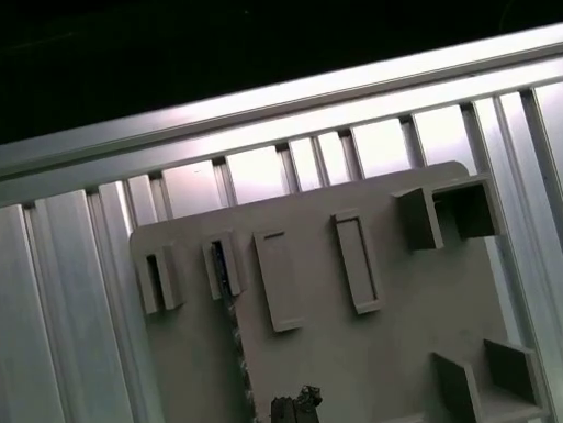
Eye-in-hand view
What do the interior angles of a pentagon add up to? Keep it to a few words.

540 degrees

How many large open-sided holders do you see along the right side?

There are two large open-sided holders on the right.

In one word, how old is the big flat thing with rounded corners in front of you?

Unknown

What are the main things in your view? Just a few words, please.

Ribbed metal surface, grey plate with raised fittings

How far is the surface at (379,20) away from the ribbed metal table located at (43,323)?

41.3 inches

